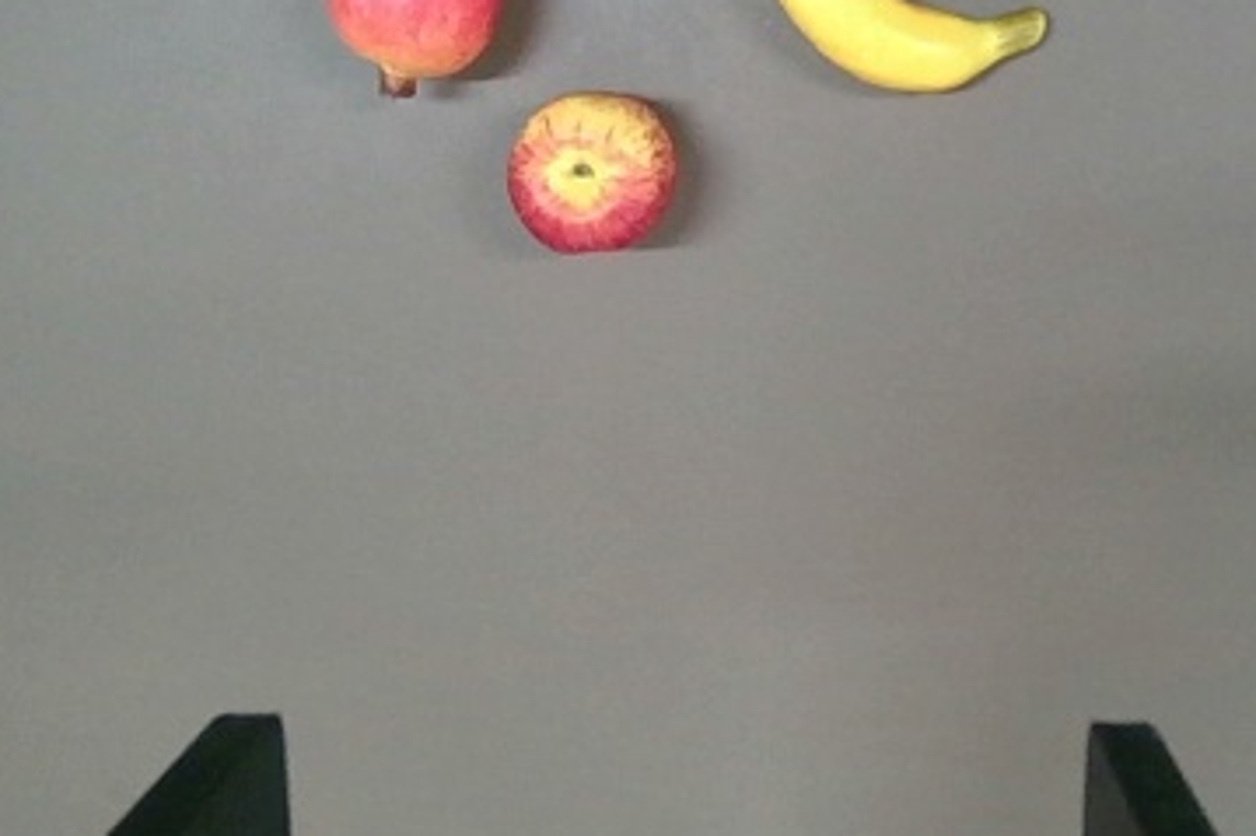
If one sentence says the banana at pixel (879, 36) is not left of centre and another says the banana at pixel (879, 36) is not right of centre, which sentence is wrong, the second or the first? -> the second
Which is horizontally closer to the right edge of the image, the banana at pixel (879, 36) or the apple at pixel (593, 159)? -> the banana
